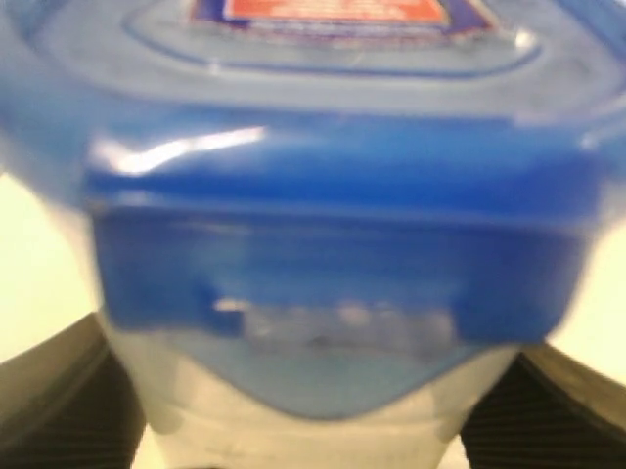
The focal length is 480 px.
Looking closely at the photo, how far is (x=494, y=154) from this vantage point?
264 millimetres

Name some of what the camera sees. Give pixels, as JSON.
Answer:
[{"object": "blue lid", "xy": [324, 165]}, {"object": "clear container", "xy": [314, 410]}]

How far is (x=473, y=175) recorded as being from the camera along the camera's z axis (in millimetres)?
259

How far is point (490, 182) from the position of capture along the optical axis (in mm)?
259

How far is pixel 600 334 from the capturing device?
0.209 meters

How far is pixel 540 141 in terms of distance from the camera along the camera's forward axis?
269mm
